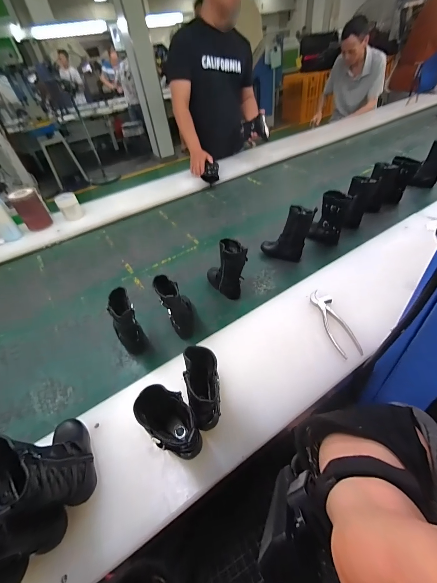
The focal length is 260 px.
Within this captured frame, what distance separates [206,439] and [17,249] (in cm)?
108.9

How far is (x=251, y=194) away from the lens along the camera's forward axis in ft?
4.191

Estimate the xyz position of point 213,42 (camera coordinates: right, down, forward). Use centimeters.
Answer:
(-2.3, -123.9, 128.3)

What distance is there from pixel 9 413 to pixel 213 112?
5.517 ft

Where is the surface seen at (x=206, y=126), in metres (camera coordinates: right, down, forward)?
(-0.070, -0.997, 1.560)

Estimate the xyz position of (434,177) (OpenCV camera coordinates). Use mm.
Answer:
(958, -504, 1143)

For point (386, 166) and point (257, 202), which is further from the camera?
point (257, 202)

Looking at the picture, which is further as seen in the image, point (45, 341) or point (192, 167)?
point (192, 167)

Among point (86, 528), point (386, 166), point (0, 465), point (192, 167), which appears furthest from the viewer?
point (192, 167)

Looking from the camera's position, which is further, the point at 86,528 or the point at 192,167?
the point at 192,167

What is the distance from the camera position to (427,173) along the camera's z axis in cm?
111.5

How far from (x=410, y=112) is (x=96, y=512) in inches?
114.66

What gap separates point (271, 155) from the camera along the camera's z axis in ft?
5.327

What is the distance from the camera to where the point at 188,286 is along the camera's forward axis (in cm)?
82.4

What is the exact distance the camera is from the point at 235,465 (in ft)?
1.384

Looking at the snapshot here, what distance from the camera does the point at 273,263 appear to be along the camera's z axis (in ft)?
2.837

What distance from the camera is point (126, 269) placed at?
925 mm

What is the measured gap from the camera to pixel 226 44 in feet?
4.268

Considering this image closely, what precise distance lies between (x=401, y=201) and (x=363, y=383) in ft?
3.121

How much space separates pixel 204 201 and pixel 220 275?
0.670 meters

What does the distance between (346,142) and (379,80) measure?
1.024 meters

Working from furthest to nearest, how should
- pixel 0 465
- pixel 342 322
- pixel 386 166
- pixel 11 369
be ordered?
1. pixel 386 166
2. pixel 11 369
3. pixel 342 322
4. pixel 0 465

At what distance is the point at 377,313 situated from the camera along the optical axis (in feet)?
1.810
